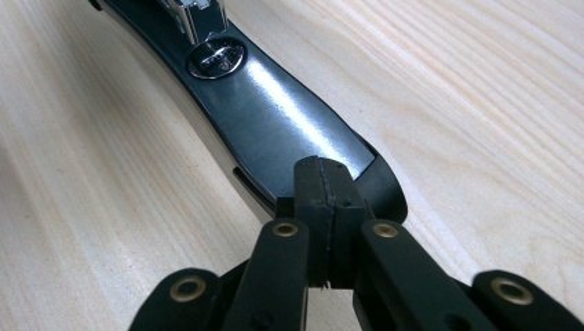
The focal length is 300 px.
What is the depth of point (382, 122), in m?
0.145
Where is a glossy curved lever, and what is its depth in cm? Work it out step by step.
Pixel: (276, 126)
Edge pixels: (220, 139), (284, 70)
Apparent size = sqrt((284 - 220)^2 + (139 - 70)^2) = 94 px
Actual size ≈ 4.3 cm
Distance = focal length * actual size / apparent size = 300 * 4.3 / 94 = 13.7 cm
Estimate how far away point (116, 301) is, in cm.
11.2
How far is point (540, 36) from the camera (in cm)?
17.0
